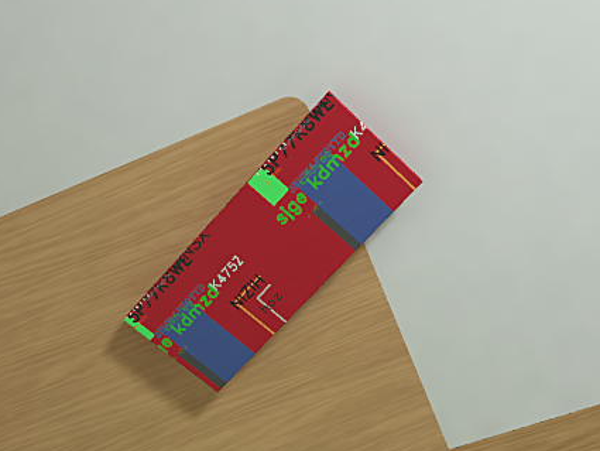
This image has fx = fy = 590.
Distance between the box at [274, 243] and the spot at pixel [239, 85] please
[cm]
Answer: Looks like 11.2 centimetres.
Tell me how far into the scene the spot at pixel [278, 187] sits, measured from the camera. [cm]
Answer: 40.9 centimetres or so.
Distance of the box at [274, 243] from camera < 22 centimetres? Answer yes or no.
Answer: No.
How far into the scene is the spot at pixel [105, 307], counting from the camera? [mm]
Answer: That's 459 millimetres.
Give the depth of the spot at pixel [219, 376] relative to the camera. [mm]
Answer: 447 millimetres from the camera.
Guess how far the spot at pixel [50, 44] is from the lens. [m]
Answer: 0.413 metres or so.
